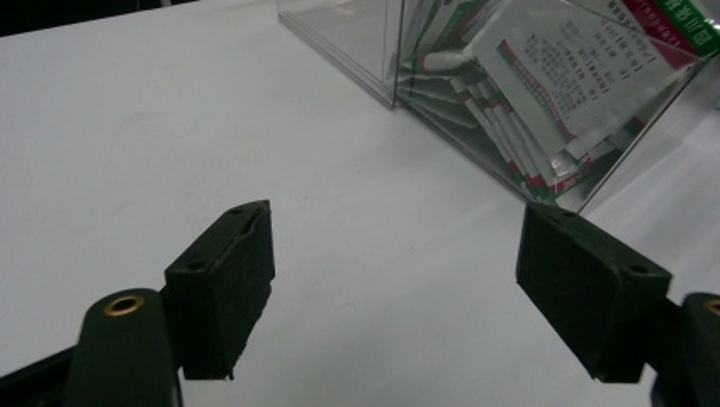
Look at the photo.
Question: How far apart are pixel 698,278 and pixel 717,234 in real space, point to point? I need it in centimetres. No need to be exact. Spell it out.
Answer: six centimetres

Question: What depth does the camera see pixel 717,234 at? I need it in centimetres. No need to be exact. Spell it out.
Answer: twenty-nine centimetres

Question: Tell me the distance from the camera to pixel 698,278. I need it in centimetres. No need to be exact. Spell it out.
Answer: twenty-seven centimetres

